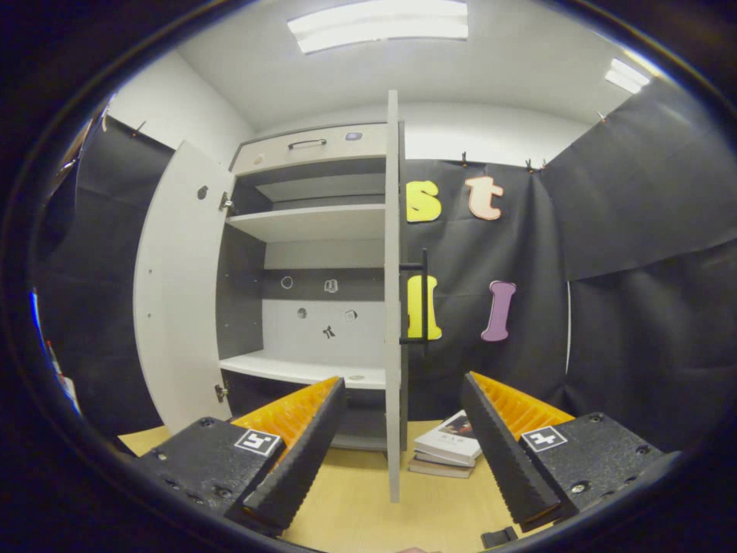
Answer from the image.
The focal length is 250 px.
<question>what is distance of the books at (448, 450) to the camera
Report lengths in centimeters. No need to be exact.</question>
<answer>Maybe 50 centimeters.</answer>
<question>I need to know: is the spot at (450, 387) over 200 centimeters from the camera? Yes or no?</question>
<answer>No.</answer>
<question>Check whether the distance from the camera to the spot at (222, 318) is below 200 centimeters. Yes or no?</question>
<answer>Yes.</answer>
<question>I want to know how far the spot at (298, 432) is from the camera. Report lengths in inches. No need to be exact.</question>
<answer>Roughly 3 inches from the viewpoint.</answer>
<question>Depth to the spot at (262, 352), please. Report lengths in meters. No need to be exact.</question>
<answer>0.80 meters.</answer>
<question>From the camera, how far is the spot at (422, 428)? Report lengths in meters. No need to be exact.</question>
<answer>It's 0.84 meters away.</answer>
